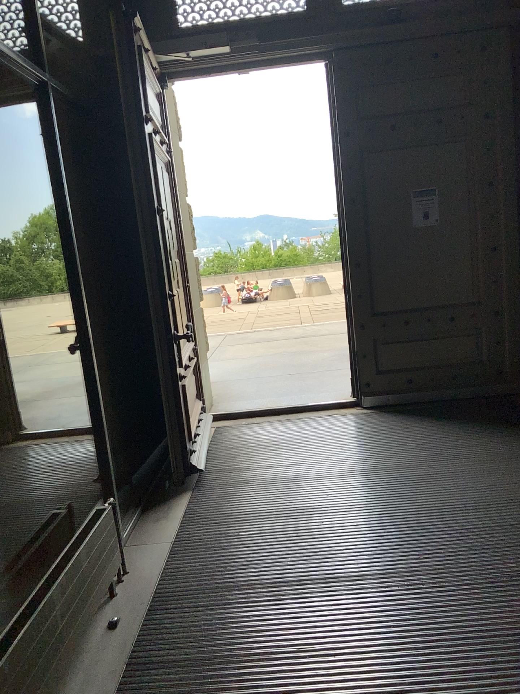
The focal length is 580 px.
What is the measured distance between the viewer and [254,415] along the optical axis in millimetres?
4961

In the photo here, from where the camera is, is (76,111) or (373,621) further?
(76,111)

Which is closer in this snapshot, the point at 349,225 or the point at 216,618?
the point at 216,618

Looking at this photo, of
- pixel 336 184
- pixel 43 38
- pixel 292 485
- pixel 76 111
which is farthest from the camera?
pixel 336 184

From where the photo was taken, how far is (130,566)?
2779 millimetres

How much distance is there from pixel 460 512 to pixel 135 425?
2440 mm

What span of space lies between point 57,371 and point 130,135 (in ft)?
4.92

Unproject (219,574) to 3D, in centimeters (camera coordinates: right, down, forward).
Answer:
(-19, 105, 264)

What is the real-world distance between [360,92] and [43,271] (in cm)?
285

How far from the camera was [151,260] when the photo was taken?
11.3ft

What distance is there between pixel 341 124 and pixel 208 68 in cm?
113

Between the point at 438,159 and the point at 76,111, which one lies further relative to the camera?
the point at 438,159

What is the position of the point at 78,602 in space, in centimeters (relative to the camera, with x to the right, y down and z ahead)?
(-67, 95, 213)

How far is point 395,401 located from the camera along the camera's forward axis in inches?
194

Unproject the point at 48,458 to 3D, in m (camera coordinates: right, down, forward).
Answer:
(-1.36, 0.72, 3.68)

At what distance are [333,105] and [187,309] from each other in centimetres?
205

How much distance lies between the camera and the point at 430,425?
171 inches

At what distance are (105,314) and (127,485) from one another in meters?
1.20

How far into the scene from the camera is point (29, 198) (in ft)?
11.9

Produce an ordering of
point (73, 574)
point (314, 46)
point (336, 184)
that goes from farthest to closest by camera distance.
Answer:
point (336, 184) → point (314, 46) → point (73, 574)

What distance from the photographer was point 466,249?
15.5 ft

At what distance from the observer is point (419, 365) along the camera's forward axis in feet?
16.1

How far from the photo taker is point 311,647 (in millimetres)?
2104
